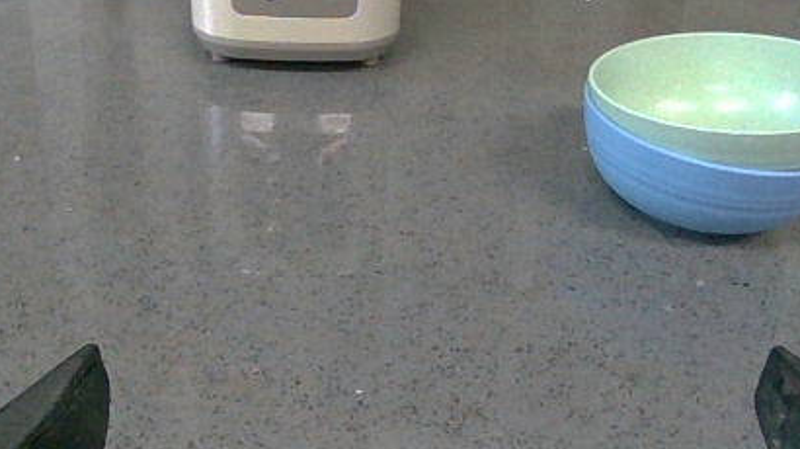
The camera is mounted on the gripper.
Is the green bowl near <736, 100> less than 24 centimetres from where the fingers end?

no

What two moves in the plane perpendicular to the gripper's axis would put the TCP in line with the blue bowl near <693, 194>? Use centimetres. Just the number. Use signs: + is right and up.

15.7, -11.2

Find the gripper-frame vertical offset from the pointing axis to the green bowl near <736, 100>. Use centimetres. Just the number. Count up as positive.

-10.3

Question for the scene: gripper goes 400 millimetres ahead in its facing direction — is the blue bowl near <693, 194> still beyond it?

no

